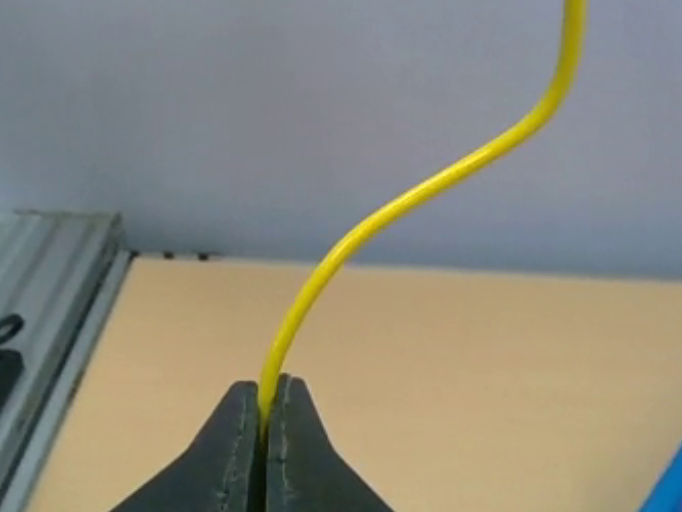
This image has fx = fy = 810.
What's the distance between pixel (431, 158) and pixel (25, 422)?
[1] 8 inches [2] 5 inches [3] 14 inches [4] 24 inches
3
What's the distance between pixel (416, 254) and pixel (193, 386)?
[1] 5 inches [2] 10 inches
2
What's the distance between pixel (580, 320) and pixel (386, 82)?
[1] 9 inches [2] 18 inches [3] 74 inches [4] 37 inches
1
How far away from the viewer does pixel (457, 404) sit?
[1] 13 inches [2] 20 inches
2
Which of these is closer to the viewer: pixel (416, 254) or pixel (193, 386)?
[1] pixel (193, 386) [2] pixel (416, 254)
1
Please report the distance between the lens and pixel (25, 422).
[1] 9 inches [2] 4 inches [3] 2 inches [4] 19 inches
4
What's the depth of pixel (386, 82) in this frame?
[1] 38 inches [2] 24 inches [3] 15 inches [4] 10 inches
2
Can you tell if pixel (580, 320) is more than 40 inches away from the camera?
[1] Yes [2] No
2
